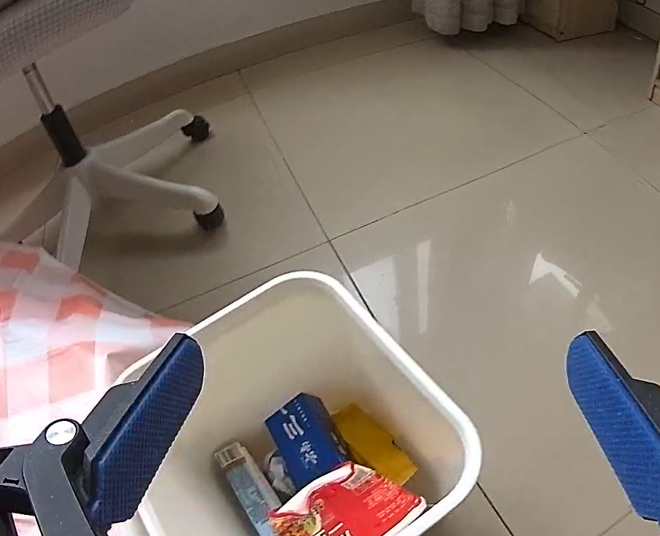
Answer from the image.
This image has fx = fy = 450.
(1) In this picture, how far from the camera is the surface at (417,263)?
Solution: 27.2 in
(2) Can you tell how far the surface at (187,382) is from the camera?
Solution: 4.2 in
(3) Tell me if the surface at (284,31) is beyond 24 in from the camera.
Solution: Yes
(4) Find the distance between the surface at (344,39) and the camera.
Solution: 48.5 in
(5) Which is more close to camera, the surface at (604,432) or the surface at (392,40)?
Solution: The surface at (604,432)
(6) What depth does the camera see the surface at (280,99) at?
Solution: 41.7 in
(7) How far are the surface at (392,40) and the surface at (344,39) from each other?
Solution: 5.8 in
